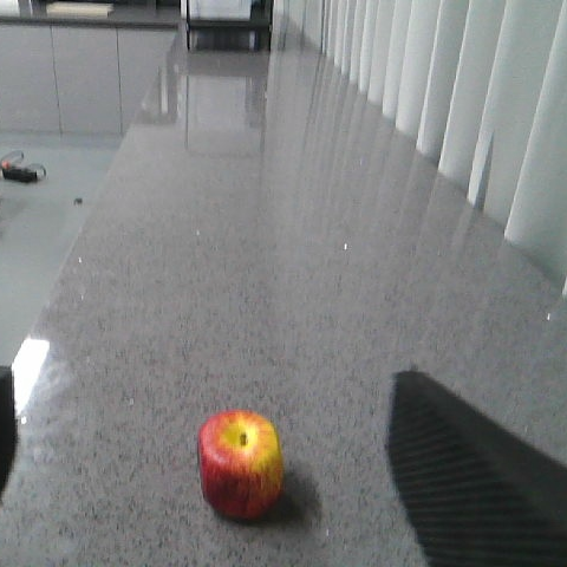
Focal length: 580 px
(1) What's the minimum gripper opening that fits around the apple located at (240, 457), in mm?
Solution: 62
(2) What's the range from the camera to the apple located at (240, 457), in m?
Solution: 0.423
